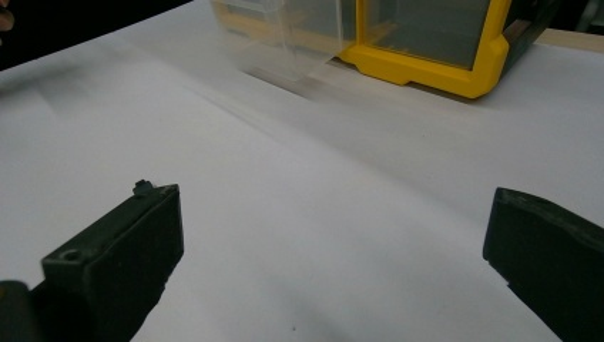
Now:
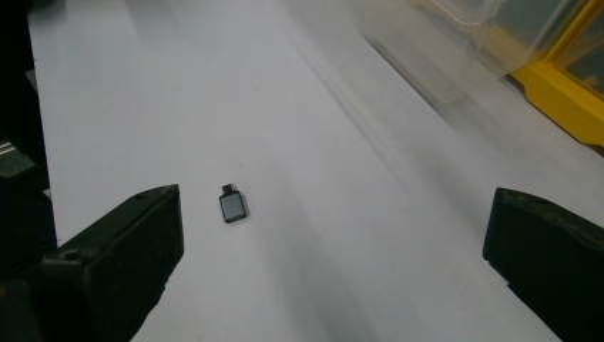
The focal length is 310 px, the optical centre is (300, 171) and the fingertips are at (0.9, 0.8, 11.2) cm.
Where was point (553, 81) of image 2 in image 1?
[369, 53]
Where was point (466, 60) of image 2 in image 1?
[291, 55]
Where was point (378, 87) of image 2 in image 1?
[255, 94]
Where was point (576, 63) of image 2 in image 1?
[380, 40]
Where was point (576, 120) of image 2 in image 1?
[391, 71]
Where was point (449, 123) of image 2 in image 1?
[311, 100]
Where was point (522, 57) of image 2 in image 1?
[338, 46]
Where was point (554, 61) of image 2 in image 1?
[364, 43]
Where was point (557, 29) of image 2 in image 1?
[349, 23]
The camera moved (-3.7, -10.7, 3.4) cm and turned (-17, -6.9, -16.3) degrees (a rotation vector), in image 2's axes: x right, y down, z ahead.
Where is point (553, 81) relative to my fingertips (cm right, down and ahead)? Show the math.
In image 1: (369, 53)
Lens distortion: small
Corrected for the turn = (369, 53) rotated by (17, 6.9, 16.3) degrees = (478, -39)
Shift in y = -39 - 81 = -120 px
Pixels from centre = -39 - 171 = -210 px
Depth = (focal length * move down - pixels from centre * move ahead) / shift = (310 * (-10.7) - (-210) * 3.4) / (-120) = (-3317 - (-714)) / (-120) = -2603 / (-120) = 21.7 cm
Right of the camera ~ 17.9 cm
Down from the camera ~ -6.4 cm
Offset = (right, down, depth) - fingertips = (17.9, -6.4, 21.7) - (0.9, 0.8, 11.2) = (17.0, -7.2, 10.5) cm
Between the fingers? no
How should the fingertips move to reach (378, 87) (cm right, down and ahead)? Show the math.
In image 1: (255, 94)
Lens distortion: small
Corrected for the turn = (255, 94) rotated by (17, 6.9, 16.3) degrees = (329, -19)
Shift in y = -19 - 87 = -106 px
Pixels from centre = -19 - 171 = -190 px
Depth = (focal length * move down - pixels from centre * move ahead) / shift = (310 * (-10.7) - (-190) * 3.4) / (-106) = (-3317 - (-646)) / (-106) = -2671 / (-106) = 25.2 cm
Right of the camera = (x - centre x) * depth / focal length = (378 - 300) * 25.2 / 310 = 6.3 cm
Down from the camera = (y - centre y) * depth / focal length = (87 - 171) * 25.2 / 310 = -6.8 cm
Offset = (right, down, depth) - fingertips = (6.3, -6.8, 25.2) - (0.9, 0.8, 11.2) = (5.4, -7.6, 14.0) cm
Between the fingers? no
